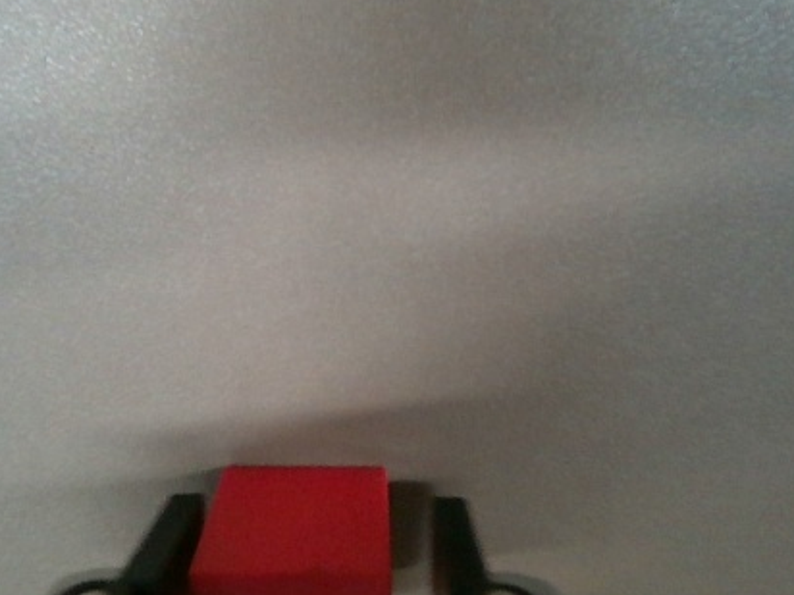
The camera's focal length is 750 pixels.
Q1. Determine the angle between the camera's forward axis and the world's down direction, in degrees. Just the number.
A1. 18

